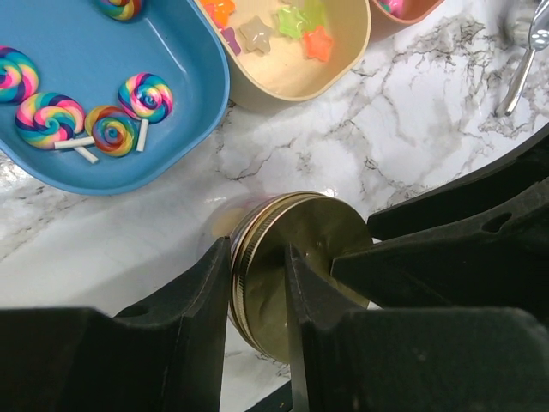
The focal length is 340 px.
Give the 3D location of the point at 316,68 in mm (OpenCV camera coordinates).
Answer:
(28, -97, 229)

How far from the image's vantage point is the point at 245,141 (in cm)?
21.5

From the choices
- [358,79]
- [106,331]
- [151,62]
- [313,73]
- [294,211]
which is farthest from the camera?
[358,79]

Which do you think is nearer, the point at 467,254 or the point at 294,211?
the point at 467,254

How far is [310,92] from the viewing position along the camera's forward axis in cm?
19.7

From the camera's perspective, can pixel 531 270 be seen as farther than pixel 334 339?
Yes

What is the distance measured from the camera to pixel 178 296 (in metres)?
0.088

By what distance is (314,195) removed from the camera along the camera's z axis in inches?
6.32

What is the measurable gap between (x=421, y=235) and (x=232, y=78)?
0.396ft

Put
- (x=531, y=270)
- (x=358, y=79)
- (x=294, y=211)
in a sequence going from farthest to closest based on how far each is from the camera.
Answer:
(x=358, y=79)
(x=294, y=211)
(x=531, y=270)

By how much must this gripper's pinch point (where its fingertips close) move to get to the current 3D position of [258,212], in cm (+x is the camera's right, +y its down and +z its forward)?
(-0.2, -1.8, 0.5)

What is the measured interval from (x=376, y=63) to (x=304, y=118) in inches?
3.29

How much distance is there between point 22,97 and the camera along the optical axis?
0.497ft

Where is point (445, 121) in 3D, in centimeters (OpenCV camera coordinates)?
(15.5, -8.1, 30.6)

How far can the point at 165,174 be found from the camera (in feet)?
0.632

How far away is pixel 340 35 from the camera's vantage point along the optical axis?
0.727 ft

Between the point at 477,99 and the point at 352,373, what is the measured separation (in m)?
0.370

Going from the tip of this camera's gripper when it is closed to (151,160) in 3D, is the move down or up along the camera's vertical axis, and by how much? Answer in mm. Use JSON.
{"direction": "up", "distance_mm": 45}

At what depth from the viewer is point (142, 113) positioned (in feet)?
0.576

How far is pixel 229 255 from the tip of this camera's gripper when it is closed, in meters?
0.025

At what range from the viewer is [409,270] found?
13.5 centimetres

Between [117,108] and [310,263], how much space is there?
12.5 cm

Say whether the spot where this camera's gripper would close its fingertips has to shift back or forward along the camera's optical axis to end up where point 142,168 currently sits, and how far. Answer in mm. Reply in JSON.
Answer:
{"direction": "forward", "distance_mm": 28}

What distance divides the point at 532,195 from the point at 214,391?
0.354 ft

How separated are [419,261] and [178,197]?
0.440 ft

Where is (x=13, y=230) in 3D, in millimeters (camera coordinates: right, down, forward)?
(-127, 10, 161)
